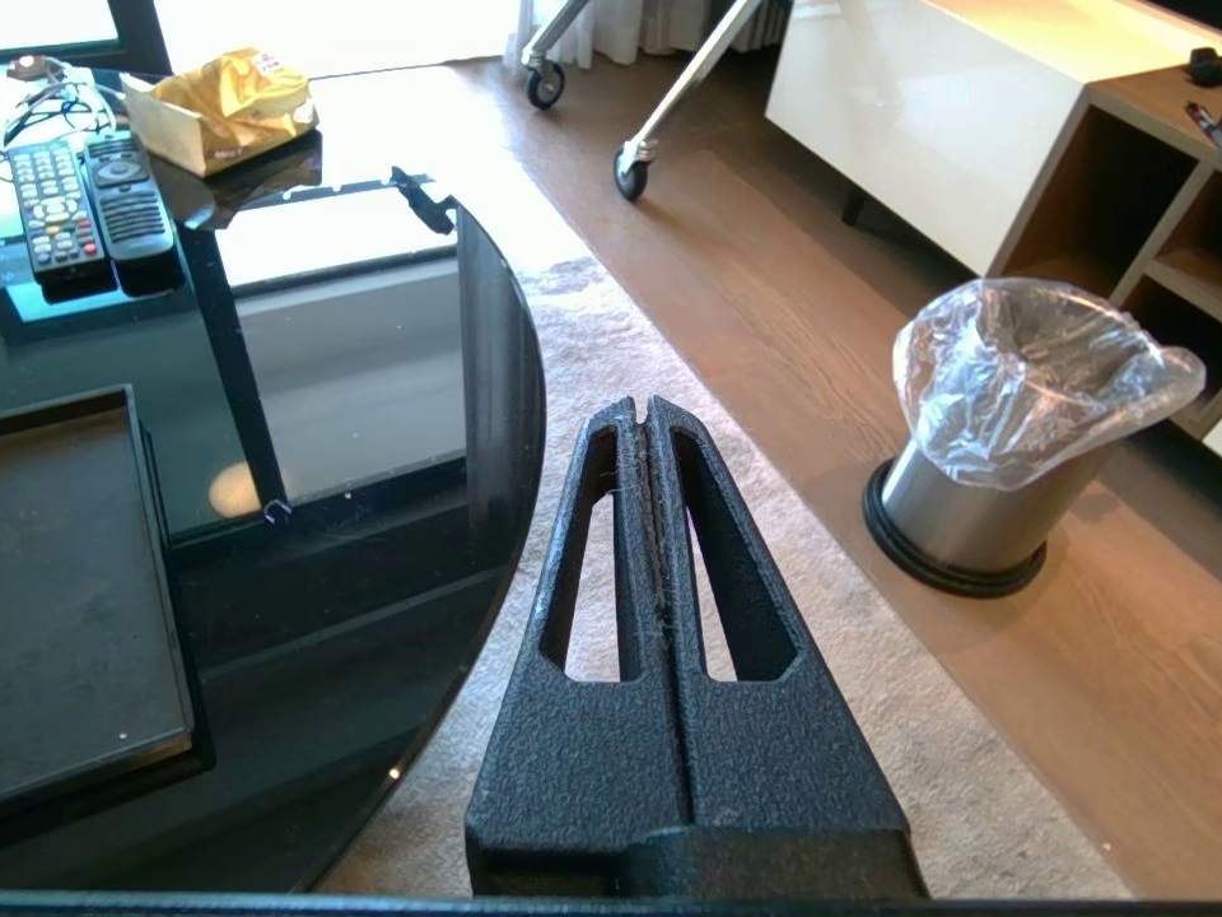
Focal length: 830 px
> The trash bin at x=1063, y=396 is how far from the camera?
about 79.6 centimeters
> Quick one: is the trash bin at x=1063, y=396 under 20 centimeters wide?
no
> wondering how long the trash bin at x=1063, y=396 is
about 37.4 centimeters
